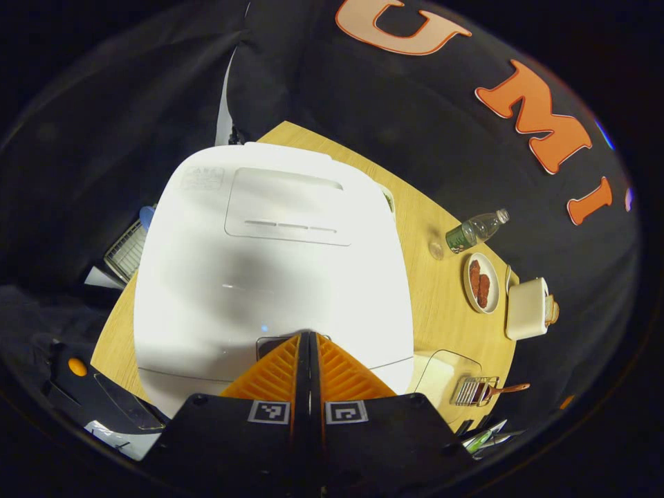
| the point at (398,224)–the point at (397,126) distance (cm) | 34 |
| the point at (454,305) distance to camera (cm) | 49 |
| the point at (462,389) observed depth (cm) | 38 |
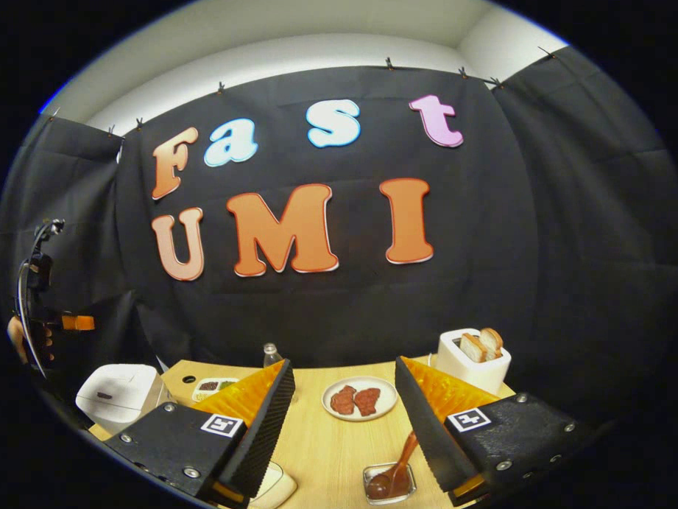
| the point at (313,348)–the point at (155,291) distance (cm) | 79 |
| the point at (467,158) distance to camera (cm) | 73 |
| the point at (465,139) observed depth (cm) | 72 |
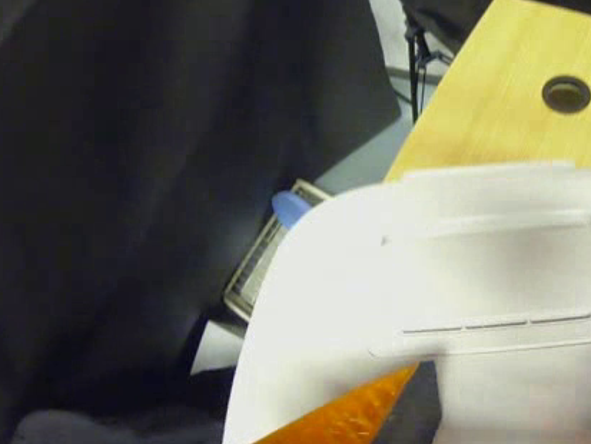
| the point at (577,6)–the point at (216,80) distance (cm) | 59 |
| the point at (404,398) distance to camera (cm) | 13 |
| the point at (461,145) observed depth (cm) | 48 |
